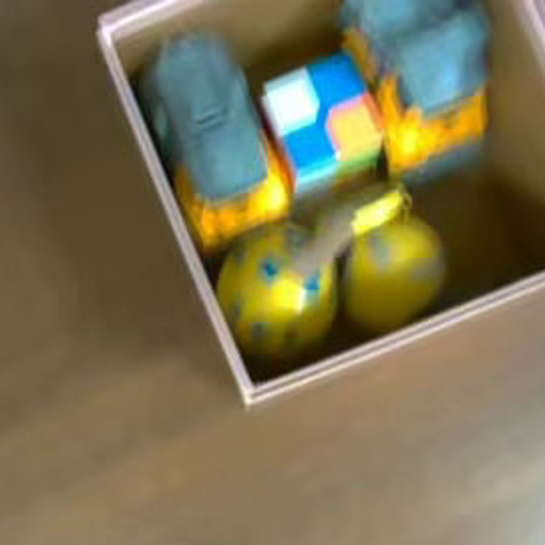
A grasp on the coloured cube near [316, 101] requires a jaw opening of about 5.4 centimeters.
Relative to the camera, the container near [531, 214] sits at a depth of 35.4 centimeters.
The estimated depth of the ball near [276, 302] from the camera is 32.9 centimeters.
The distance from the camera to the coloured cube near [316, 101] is 34.2 centimeters.
